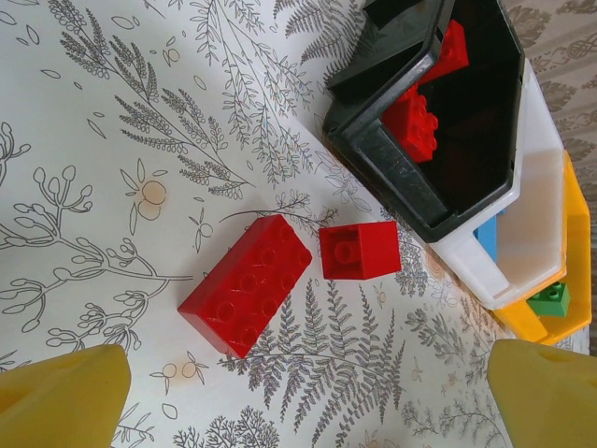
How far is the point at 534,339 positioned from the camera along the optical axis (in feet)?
1.217

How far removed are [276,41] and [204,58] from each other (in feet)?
0.181

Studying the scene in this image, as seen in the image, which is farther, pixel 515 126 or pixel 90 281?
pixel 515 126

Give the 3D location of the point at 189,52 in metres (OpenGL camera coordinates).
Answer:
(-0.054, 0.084, -0.178)

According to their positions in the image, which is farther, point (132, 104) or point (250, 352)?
point (250, 352)

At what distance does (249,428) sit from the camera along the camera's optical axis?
179 millimetres

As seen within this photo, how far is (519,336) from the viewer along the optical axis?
360 mm

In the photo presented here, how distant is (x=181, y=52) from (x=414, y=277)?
0.230 metres

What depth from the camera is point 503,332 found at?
410 millimetres

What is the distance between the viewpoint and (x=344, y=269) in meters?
0.214

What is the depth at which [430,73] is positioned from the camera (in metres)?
0.300

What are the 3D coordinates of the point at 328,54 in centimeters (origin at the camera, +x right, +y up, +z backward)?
(2.1, 11.7, -25.0)

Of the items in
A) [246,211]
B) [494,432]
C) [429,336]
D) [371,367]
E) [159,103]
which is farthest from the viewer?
[494,432]

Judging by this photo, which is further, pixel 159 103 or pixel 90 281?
pixel 159 103

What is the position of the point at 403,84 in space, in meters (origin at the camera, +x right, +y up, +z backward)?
(0.054, 0.071, -0.186)

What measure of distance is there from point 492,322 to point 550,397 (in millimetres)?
370

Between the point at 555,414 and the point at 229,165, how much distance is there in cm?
16.0

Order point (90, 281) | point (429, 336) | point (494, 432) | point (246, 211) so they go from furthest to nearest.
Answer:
point (494, 432)
point (429, 336)
point (246, 211)
point (90, 281)

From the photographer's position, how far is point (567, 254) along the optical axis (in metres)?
0.408

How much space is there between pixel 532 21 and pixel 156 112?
56.5 cm

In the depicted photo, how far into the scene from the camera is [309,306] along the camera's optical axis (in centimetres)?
21.4

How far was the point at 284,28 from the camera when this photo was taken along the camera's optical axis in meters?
0.224

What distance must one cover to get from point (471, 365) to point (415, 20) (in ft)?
1.009
